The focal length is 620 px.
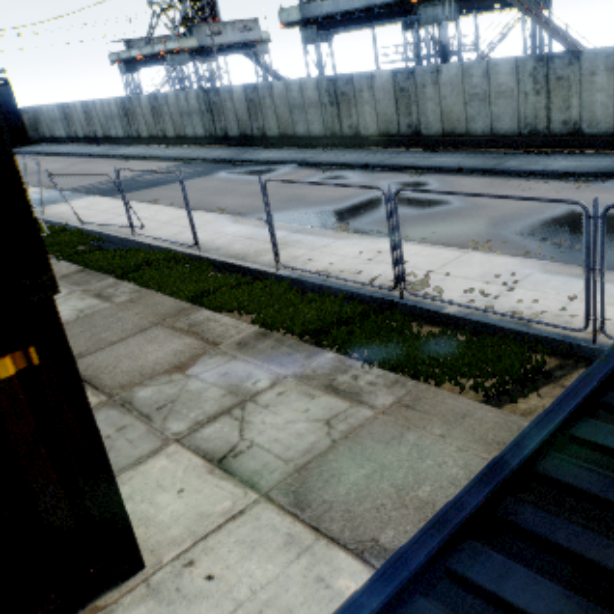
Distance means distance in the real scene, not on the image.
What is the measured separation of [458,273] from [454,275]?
0.12 meters

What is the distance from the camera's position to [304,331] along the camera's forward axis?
11.1 m

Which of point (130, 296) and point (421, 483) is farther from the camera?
point (130, 296)

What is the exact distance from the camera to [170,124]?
4160 centimetres

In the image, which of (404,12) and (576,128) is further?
(404,12)

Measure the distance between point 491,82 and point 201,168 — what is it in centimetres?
1545

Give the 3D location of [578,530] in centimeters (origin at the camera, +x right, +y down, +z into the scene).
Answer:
(95, 78, 210)

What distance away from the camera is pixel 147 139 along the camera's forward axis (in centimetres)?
4463

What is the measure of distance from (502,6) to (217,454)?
36480 millimetres

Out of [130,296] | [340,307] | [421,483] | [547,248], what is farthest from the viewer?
[130,296]

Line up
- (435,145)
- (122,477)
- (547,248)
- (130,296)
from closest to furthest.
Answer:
1. (122,477)
2. (547,248)
3. (130,296)
4. (435,145)

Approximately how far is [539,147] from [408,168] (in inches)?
197

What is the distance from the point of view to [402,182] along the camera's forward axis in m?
21.9

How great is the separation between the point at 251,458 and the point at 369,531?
2.06m

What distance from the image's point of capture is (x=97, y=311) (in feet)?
45.4

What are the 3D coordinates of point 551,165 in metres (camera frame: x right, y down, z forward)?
(8.23, -4.79, 19.99)

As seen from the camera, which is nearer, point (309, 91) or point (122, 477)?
point (122, 477)

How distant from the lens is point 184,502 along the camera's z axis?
7.29 m

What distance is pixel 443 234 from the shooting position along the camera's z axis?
15.6 metres

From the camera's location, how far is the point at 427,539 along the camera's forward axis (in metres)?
2.05

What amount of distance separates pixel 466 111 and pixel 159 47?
39101 mm

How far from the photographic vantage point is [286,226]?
706 inches

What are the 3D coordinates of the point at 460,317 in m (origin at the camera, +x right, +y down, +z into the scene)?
(2.68, 0.17, 10.53)
